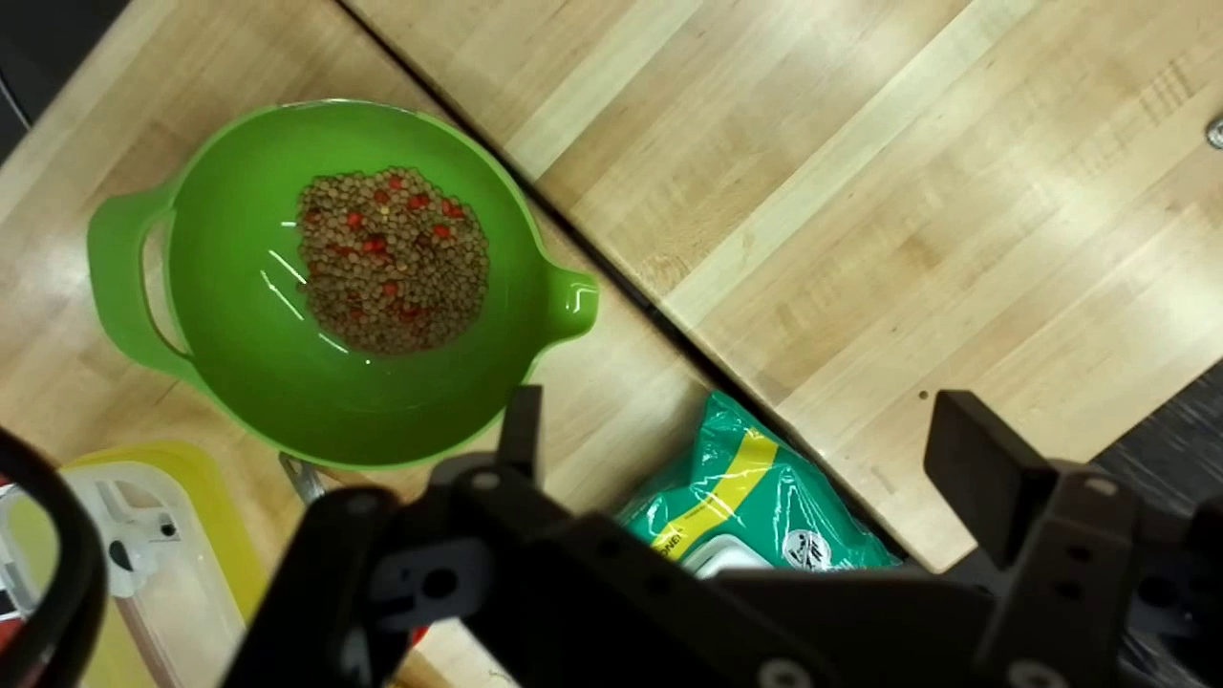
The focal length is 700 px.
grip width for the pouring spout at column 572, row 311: 1.0 in
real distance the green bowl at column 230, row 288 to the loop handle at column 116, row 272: 2.0 in
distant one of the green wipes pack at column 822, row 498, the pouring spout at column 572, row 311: the green wipes pack
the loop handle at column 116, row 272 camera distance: 13.2 in
